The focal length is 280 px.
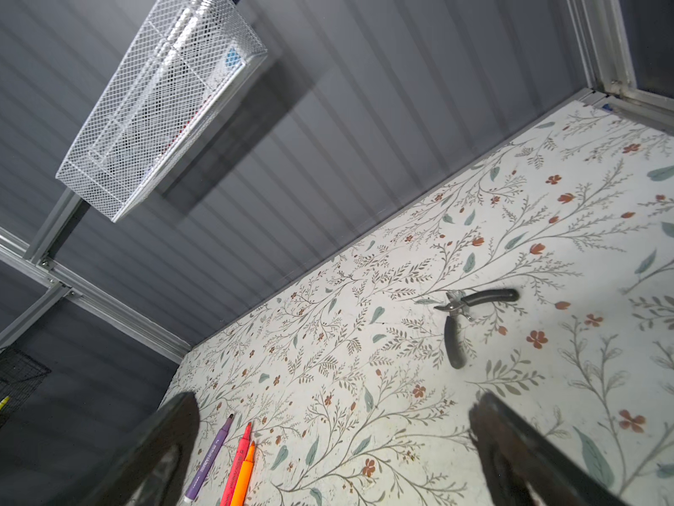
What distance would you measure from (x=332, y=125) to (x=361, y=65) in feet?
0.333

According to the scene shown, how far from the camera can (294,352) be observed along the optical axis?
518 millimetres

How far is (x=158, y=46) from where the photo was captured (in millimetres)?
370

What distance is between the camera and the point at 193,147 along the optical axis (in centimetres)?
55.9

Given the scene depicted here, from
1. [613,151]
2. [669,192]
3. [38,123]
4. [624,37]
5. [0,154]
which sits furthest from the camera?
[0,154]

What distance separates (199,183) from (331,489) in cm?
56.1

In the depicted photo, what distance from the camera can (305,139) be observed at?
536mm

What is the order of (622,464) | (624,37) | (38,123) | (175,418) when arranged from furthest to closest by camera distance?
(38,123) → (624,37) → (622,464) → (175,418)

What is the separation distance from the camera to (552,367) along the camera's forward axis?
0.811ft

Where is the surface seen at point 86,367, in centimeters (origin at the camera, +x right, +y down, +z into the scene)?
(-65.8, 28.1, 74.6)

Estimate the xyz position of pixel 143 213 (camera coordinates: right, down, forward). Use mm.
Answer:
(-451, -88, 657)

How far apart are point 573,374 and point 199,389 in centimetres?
72.2

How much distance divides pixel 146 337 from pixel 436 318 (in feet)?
2.945

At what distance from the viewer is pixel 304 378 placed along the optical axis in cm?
45.7

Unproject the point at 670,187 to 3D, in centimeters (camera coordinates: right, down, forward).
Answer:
(31.9, -6.0, 27.1)

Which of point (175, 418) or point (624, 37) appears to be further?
point (624, 37)

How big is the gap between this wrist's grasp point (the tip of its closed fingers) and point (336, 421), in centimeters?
30.8

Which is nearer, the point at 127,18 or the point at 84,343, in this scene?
the point at 127,18

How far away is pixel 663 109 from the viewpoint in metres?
0.357

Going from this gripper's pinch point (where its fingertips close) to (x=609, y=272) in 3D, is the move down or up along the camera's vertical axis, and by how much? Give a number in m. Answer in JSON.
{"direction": "up", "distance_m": 0.032}

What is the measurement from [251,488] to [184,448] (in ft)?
1.306

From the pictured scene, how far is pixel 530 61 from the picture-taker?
0.442 meters

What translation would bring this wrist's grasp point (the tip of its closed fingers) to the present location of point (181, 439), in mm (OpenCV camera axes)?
(-44, 2, -12)

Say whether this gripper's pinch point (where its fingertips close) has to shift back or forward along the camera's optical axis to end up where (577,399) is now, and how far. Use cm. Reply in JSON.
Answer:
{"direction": "forward", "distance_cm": 13.0}

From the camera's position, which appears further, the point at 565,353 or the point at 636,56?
the point at 636,56

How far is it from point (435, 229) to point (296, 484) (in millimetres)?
382

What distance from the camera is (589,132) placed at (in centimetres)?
37.4
